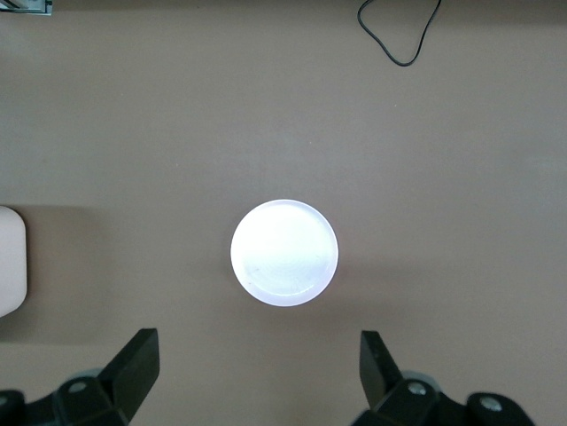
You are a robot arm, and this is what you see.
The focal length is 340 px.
Operator: hey which is further back, the spot at [306, 200] or the spot at [366, 366]
Robot: the spot at [306, 200]
Operator: Find the depth of the spot at [91, 234].
Robot: approx. 62.8 cm
Operator: Distance of the spot at [408, 295] relative to the spot at [91, 234]?
Robot: approx. 58.4 cm
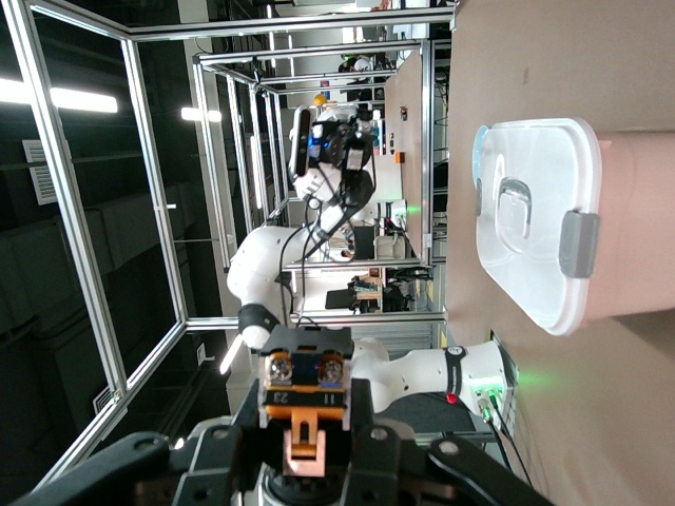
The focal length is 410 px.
Operator: hey which is further back, the spot at [245, 292] or the spot at [570, 109]
Robot: the spot at [245, 292]
Operator: Find the depth of the spot at [649, 96].
Robot: approx. 49.9 cm
Operator: Distance of the spot at [625, 286] relative to the spot at [598, 381]?
Robot: approx. 28.1 cm
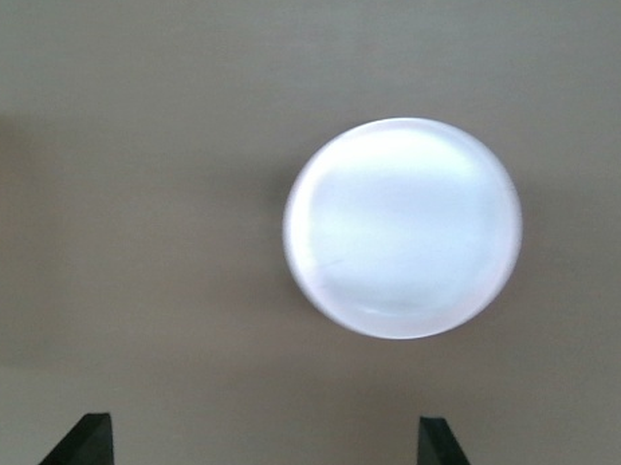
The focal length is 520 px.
Operator: Find the depth of the spot at [478, 185].
Robot: approx. 41.0 cm
Operator: Distance of the spot at [122, 324] relative to the spot at [331, 205]?
Robot: approx. 24.0 cm
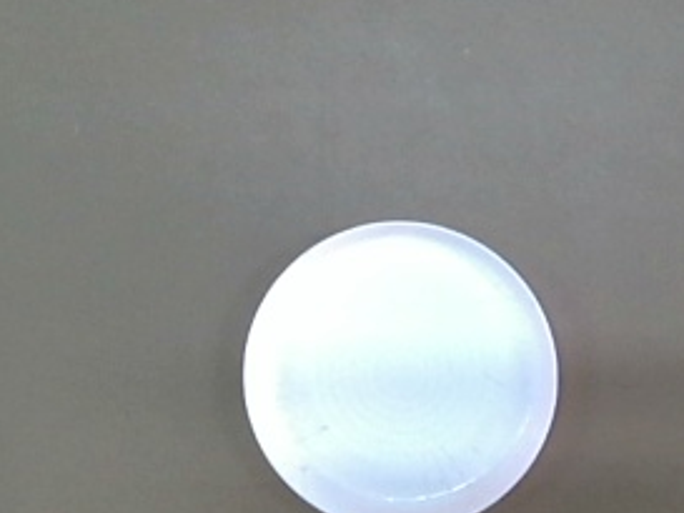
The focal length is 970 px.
Operator: Find the depth of the spot at [229, 51].
Robot: approx. 59.4 cm
Operator: Distance of the spot at [291, 91] relative to the spot at [432, 259]?
Robot: approx. 13.2 cm
